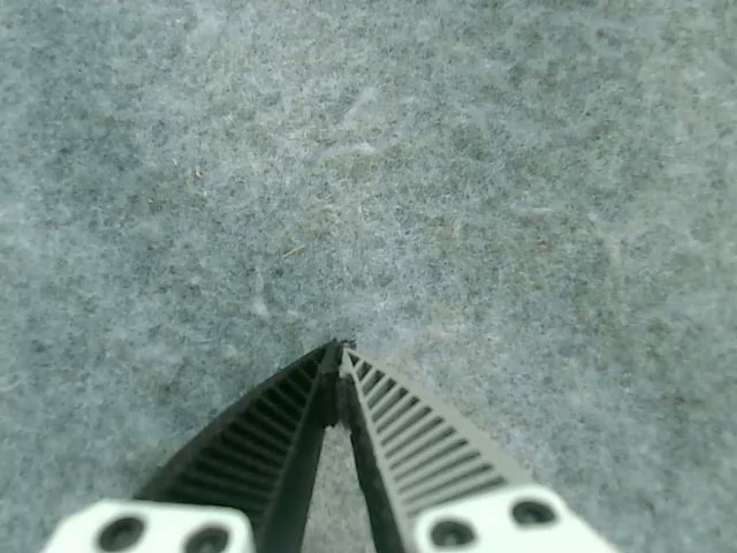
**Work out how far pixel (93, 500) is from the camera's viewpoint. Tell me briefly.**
Estimated at 132 millimeters.

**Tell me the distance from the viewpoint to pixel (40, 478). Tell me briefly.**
The depth is 132 millimeters.

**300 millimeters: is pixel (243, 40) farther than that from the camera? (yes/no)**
no

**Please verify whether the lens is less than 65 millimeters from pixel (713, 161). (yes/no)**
no

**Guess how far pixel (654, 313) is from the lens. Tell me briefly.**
Around 136 millimeters.

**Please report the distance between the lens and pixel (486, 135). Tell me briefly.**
Maybe 141 millimeters.

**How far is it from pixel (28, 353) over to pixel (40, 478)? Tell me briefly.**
Around 32 millimeters.

